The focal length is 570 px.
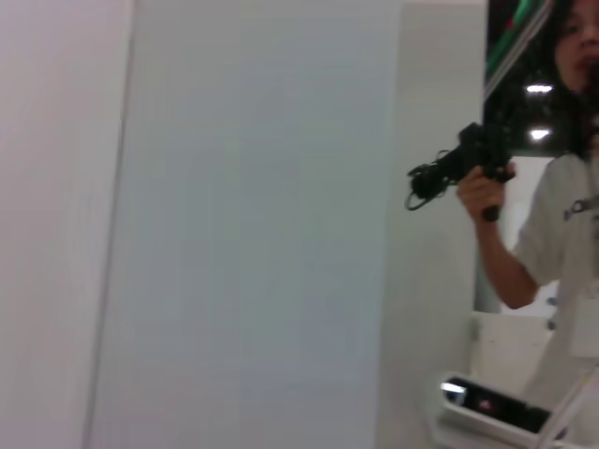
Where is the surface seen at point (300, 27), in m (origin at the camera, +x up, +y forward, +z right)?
(0.288, 0.826, 0.011)

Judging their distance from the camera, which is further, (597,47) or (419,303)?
(419,303)

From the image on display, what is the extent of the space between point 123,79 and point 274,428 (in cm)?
53.0

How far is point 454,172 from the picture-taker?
1.070 metres

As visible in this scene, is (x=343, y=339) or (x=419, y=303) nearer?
(x=343, y=339)

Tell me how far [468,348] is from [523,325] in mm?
174

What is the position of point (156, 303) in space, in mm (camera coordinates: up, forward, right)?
(-105, 782, -187)

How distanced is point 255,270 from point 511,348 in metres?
1.161

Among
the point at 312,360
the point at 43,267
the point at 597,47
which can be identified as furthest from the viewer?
the point at 597,47

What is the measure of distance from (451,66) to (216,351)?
1.409m

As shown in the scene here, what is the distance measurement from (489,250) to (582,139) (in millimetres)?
263

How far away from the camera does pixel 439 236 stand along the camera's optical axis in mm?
1792

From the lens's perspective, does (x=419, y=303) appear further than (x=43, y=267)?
Yes

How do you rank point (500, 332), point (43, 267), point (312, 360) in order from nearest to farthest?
point (43, 267) → point (312, 360) → point (500, 332)

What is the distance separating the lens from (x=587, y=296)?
968 millimetres

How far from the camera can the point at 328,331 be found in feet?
2.556

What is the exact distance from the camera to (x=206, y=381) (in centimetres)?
77.1

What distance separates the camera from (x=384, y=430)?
5.649ft

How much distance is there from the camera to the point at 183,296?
78.4cm

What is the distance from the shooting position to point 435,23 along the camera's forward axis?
1860 mm

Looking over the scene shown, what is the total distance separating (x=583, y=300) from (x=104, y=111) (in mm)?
819

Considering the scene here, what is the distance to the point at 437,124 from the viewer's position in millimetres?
1826

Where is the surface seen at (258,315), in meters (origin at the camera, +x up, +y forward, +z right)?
(-0.122, 0.781, -0.047)
